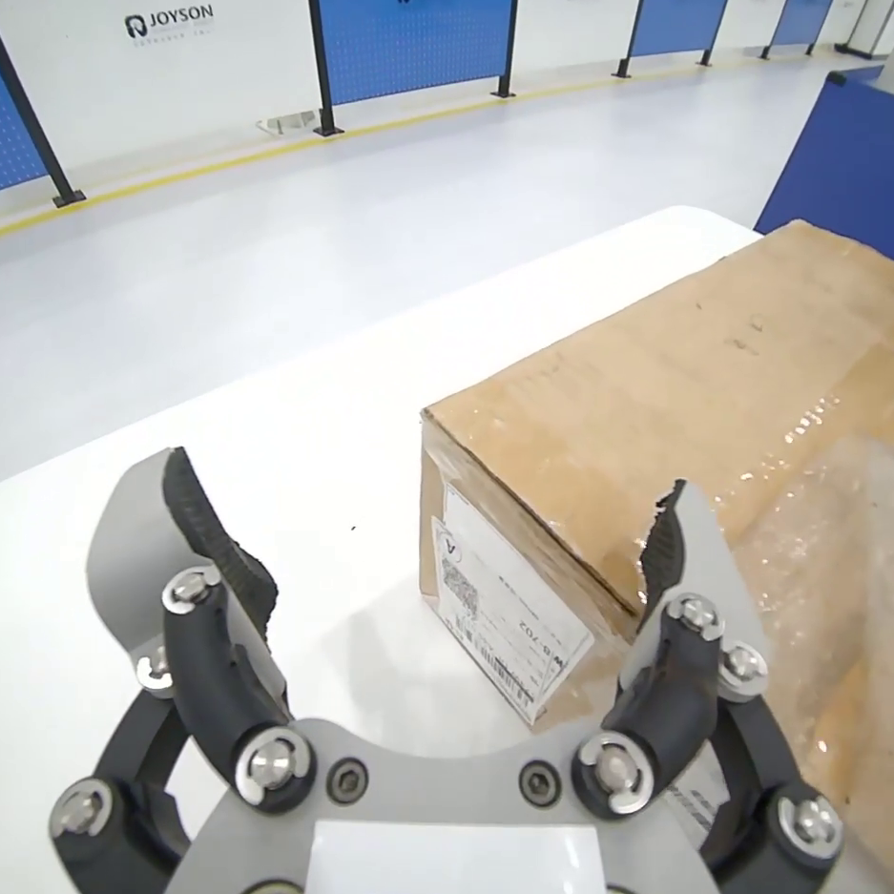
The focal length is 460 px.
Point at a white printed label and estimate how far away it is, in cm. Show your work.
Location: (497, 606)
Edge pixels: (433, 538), (562, 680)
Size in the image = sqrt((562 - 433)^2 + (680 - 538)^2) = 192 px
Actual size ≈ 7.9 cm
Depth = focal length * actual size / size in the image = 460 * 7.9 / 192 = 18.9 cm
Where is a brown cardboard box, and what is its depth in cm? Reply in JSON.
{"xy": [887, 487], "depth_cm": 15.5}
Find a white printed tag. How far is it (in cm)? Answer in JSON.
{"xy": [383, 889], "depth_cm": 4.6}
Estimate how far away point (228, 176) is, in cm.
216.0
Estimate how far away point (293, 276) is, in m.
1.65
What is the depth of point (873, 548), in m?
0.14
